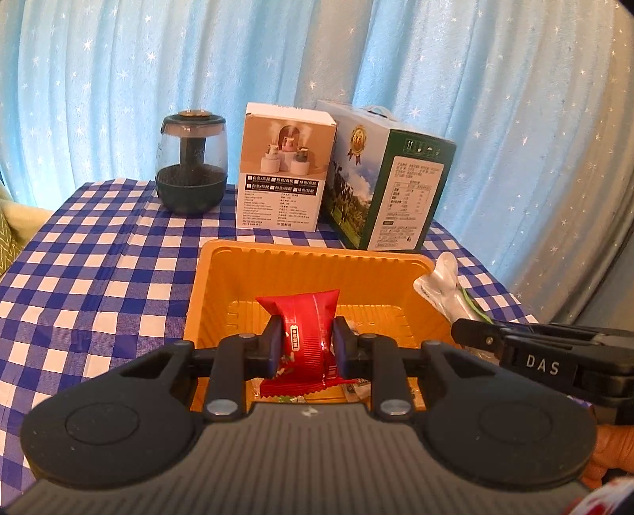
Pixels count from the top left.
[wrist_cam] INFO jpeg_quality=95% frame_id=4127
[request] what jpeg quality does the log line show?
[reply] 95%
[request] Which one is closer up, point (x=119, y=269) or the red packet at (x=305, y=317)?
[reply] The red packet at (x=305, y=317).
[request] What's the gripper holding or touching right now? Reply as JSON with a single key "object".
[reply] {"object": "red packet"}
[request] please estimate depth for the orange tray at (x=309, y=254)
[reply] 32.0cm.
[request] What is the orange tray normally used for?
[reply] It's normally used for holding or carrying small items.
[request] Estimate how far from the lens point (x=426, y=111) is.
[reply] 61.1cm.
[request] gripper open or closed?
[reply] Partly closed, around an object
[request] Is point (x=228, y=70) more distant from the camera than 100cm?
[reply] No.
